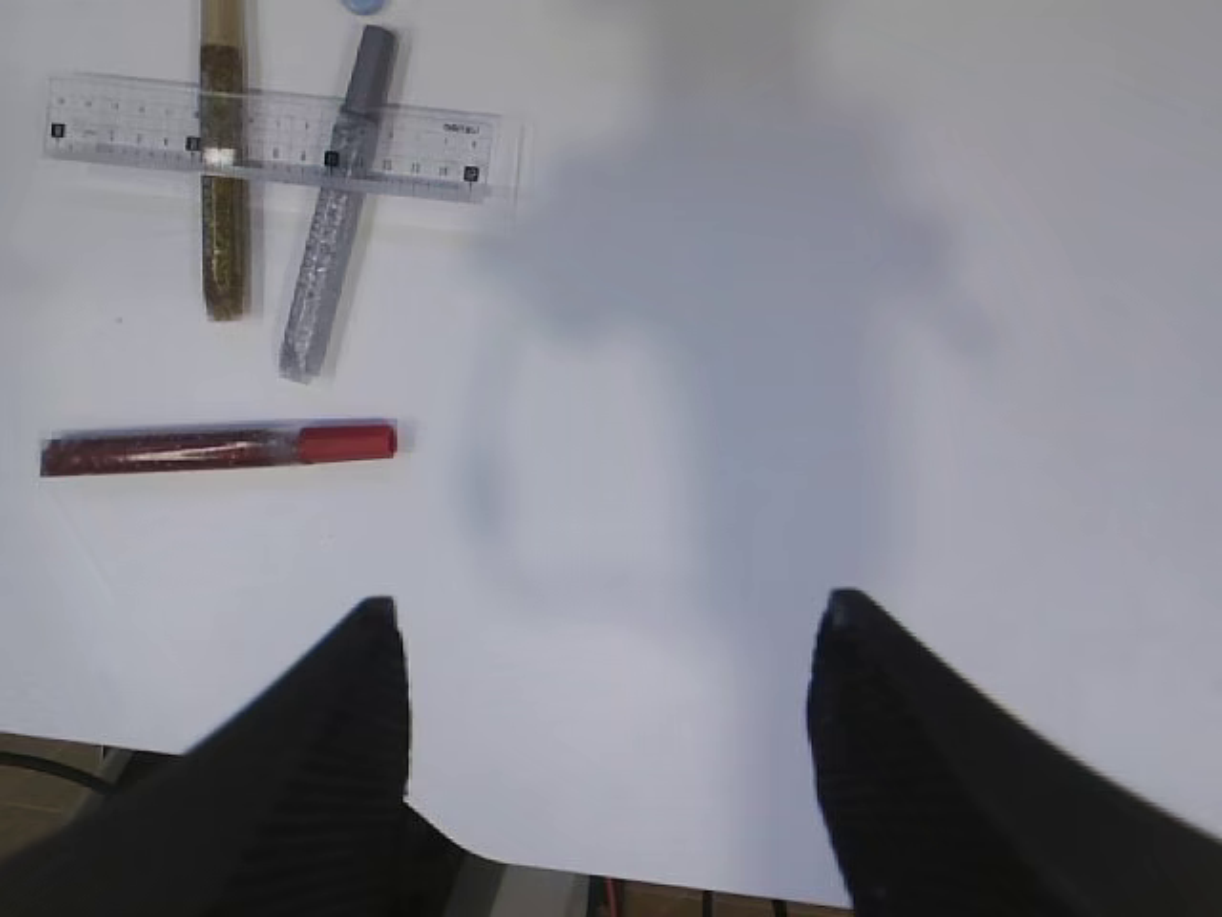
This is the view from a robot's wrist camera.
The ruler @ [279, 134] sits 34.4 centimetres from the camera.
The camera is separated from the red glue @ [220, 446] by 34.4 centimetres.
